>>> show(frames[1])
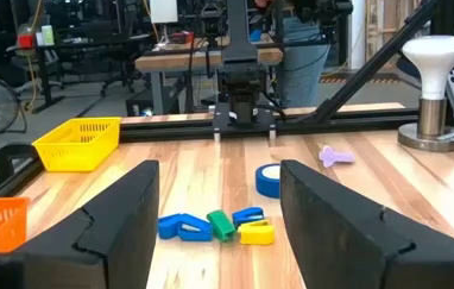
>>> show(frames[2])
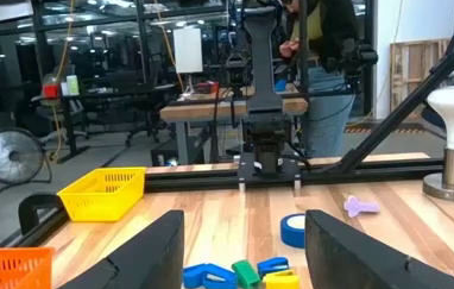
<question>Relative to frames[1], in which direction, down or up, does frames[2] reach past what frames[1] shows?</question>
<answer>up</answer>
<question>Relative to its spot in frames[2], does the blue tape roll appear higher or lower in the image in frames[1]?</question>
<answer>higher</answer>
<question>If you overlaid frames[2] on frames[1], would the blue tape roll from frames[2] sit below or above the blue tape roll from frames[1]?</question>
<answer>below</answer>
